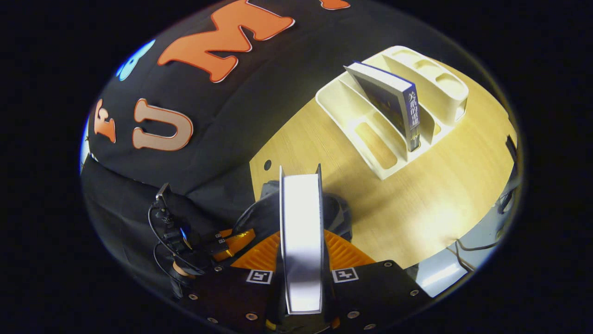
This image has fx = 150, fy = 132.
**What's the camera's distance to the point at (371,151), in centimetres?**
The camera is 37.7 centimetres from the point at (371,151).

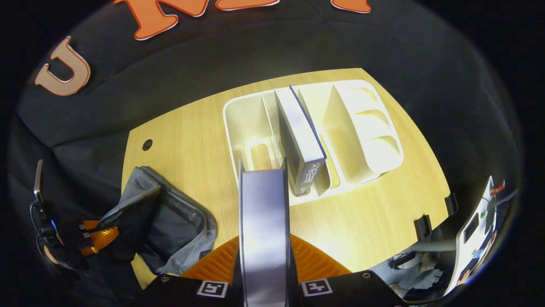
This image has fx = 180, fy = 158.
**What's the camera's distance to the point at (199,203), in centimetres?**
The camera is 43.8 centimetres from the point at (199,203).

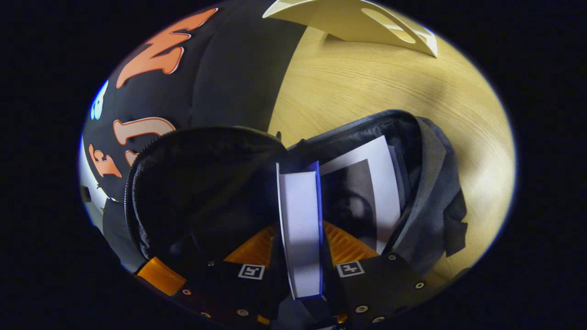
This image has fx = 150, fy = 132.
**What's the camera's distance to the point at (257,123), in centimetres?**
The camera is 58.2 centimetres from the point at (257,123).

